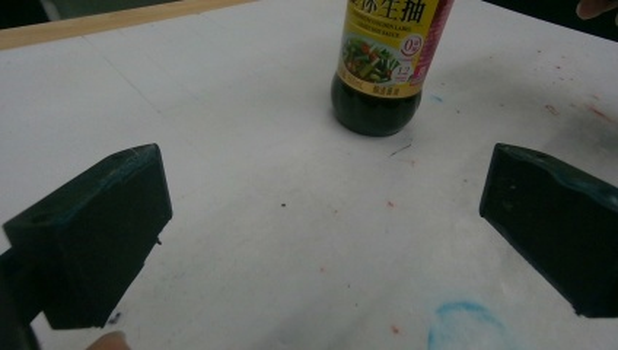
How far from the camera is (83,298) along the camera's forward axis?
2.16 inches

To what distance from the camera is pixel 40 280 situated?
5.3 centimetres

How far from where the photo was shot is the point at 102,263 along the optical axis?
0.059m

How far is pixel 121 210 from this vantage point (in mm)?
63

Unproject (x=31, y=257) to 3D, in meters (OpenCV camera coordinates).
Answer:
(-0.045, 0.013, 0.051)

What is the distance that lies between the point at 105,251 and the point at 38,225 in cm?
1.3

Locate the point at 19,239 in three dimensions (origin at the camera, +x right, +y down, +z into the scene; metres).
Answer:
(-0.046, 0.010, 0.050)

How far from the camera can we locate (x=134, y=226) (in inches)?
2.64

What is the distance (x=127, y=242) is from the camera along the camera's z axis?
6.5cm

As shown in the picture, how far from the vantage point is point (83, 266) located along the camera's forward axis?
5.4 cm

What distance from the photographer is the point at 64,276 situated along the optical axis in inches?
2.06

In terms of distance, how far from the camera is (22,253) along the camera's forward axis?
2.00 inches

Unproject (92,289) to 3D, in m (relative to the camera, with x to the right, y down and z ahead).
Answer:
(-0.039, 0.020, 0.056)
